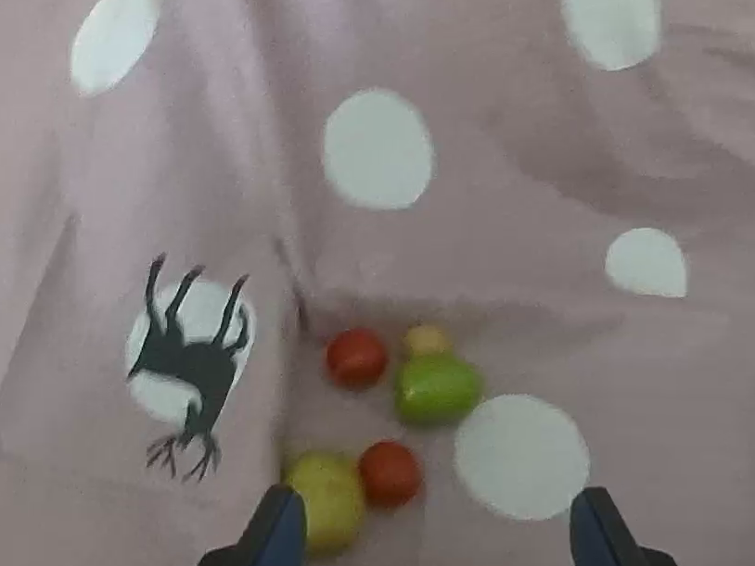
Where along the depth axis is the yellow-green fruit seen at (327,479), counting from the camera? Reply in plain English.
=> Estimated at 20.8 centimeters.
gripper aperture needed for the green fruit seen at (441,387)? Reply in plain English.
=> Roughly 4.1 centimeters.
